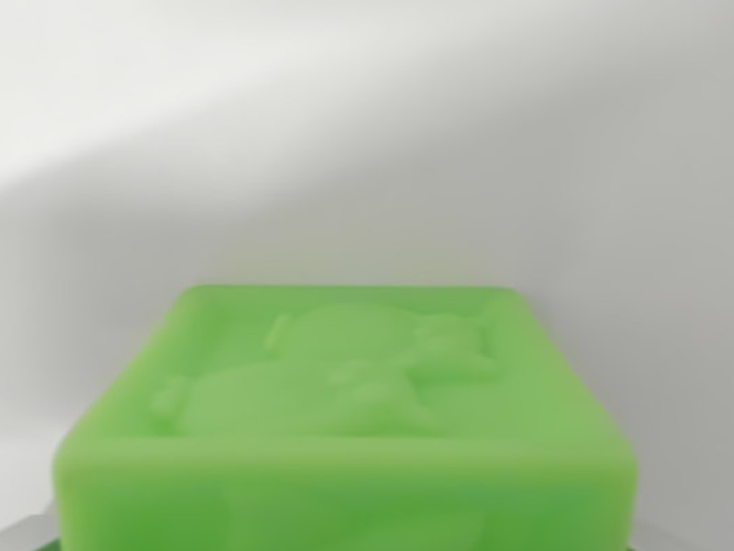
In terms of distance from the camera, does point <161, 451> exceed point <671, 229>? -> no
how much deeper in the frame is point <707, 522> than point <316, 364>
Answer in cm. Tell me briefly. -> Roughly 3.8 centimetres.
camera to point <333, 471> distance pls
Answer in cm. Tell me briefly. -> 6.8 centimetres, roughly.
